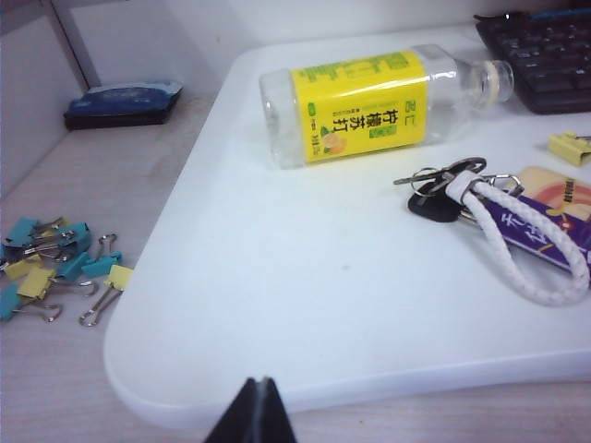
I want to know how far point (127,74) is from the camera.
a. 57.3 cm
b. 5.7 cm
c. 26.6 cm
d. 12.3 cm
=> a.
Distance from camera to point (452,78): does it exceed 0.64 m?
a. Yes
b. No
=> b.
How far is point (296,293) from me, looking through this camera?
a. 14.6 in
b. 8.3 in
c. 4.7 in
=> b.
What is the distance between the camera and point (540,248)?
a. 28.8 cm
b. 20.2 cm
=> b.
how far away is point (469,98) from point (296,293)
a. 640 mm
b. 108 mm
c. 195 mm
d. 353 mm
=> c.
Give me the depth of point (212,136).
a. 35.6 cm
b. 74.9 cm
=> a.
